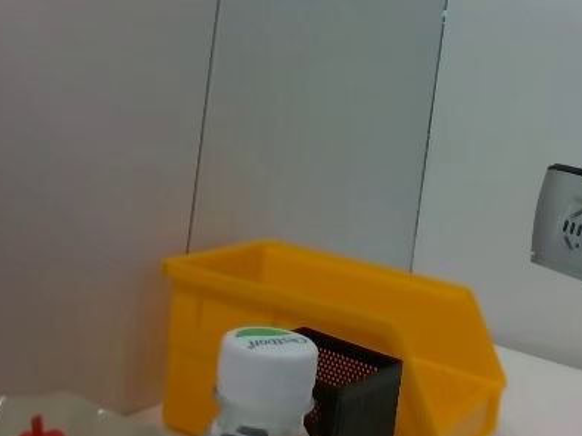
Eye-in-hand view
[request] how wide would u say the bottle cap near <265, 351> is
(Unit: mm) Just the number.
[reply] 30
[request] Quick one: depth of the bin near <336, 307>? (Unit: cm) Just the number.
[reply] 56.2
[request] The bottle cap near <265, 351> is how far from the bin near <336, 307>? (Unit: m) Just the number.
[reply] 0.291
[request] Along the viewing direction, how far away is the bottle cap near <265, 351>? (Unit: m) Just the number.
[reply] 0.278
